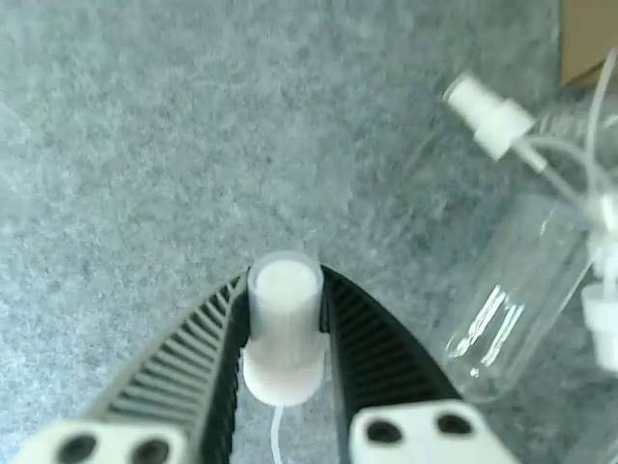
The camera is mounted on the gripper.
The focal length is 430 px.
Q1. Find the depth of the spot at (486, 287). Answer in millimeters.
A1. 221

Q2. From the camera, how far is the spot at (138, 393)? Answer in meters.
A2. 0.085

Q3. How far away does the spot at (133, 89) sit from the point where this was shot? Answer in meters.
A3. 0.241

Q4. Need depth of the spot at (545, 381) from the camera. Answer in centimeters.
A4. 21.9

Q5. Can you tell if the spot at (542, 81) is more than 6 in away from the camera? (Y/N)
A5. Y

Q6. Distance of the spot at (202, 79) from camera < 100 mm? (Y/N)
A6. N

